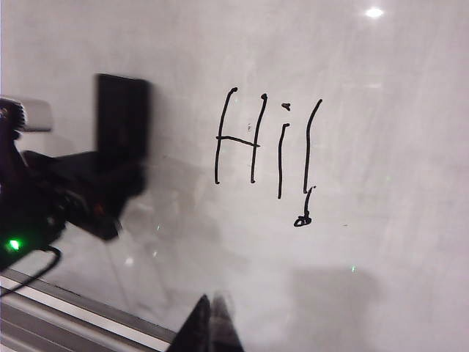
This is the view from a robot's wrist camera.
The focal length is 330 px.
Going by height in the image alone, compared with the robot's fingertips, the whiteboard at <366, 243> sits higher.
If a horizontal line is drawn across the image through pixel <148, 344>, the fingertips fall above it.
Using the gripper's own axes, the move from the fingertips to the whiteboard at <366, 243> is 122 mm to the right, 130 mm down and 168 mm forward.
